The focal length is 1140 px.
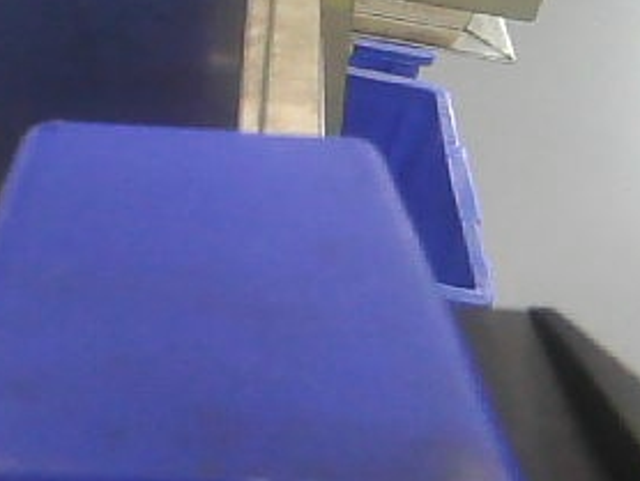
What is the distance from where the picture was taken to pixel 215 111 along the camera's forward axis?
509 millimetres

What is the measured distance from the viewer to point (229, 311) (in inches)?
3.40

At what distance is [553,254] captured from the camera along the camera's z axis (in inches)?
63.85

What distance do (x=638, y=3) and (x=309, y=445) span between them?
2.243m

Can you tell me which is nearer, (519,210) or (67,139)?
(67,139)

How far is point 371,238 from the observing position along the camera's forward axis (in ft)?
0.314

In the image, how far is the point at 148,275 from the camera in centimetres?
9.0

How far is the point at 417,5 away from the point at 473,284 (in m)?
0.388

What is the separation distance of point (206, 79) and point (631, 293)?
114.6cm

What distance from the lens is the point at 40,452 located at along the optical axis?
0.071 meters

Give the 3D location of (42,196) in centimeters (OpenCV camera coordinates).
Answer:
(-2.4, -0.4, 9.9)

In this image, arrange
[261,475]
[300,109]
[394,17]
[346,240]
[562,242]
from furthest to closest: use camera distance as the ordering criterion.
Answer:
[562,242] → [394,17] → [300,109] → [346,240] → [261,475]

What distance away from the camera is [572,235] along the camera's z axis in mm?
1654

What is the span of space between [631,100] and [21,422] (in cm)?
194.5

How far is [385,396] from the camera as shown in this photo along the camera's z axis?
7.8cm

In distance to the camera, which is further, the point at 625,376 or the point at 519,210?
the point at 519,210

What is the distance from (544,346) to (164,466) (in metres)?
0.049

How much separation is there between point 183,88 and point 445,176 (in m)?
0.710

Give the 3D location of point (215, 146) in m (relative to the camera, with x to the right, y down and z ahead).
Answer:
(-0.010, -0.009, 0.109)

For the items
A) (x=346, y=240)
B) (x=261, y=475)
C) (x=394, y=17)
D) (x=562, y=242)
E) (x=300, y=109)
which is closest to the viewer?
(x=261, y=475)

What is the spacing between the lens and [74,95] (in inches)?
20.01

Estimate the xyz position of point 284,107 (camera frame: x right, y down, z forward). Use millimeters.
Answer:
(-16, -60, 515)
